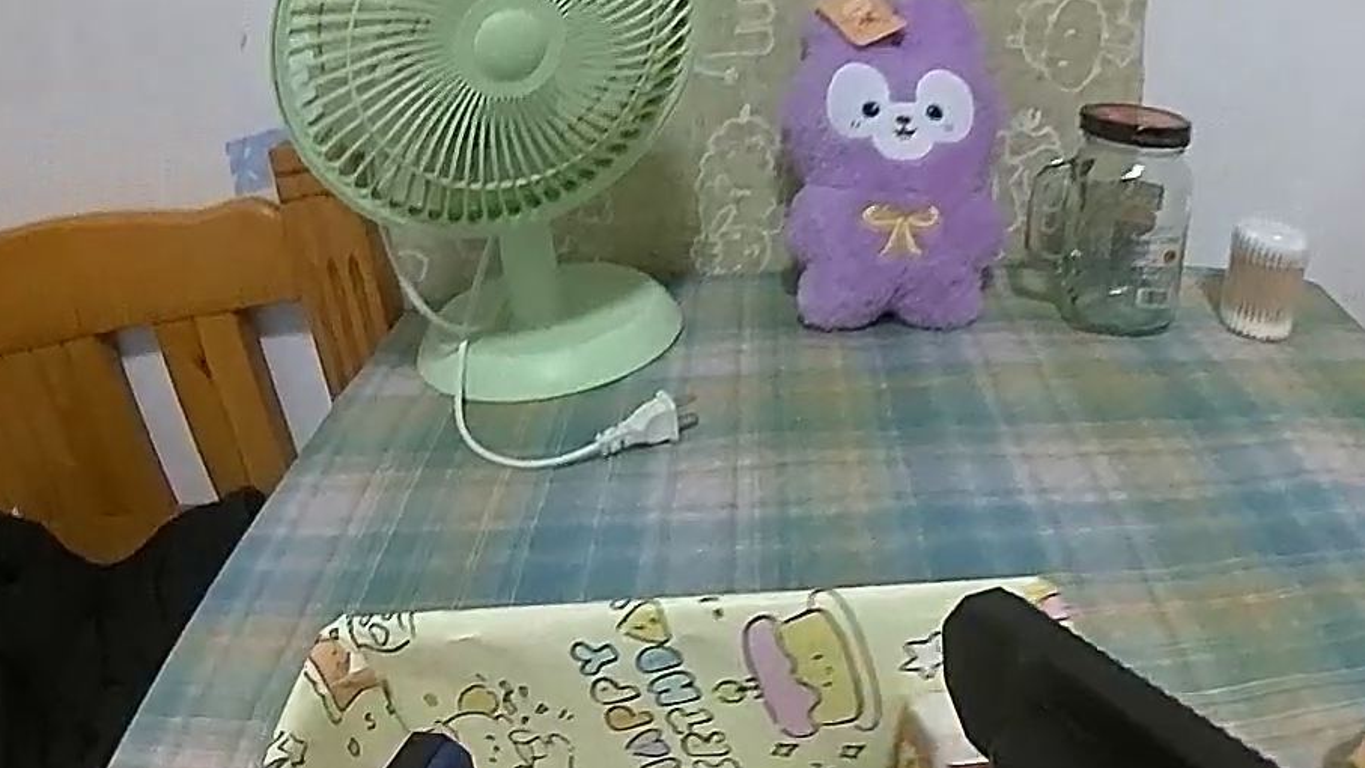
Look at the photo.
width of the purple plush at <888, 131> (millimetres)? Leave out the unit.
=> 125
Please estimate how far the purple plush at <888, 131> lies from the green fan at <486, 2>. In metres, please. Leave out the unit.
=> 0.258
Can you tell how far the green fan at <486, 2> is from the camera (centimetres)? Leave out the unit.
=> 36.7
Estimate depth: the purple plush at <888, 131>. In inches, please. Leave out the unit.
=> 20.9
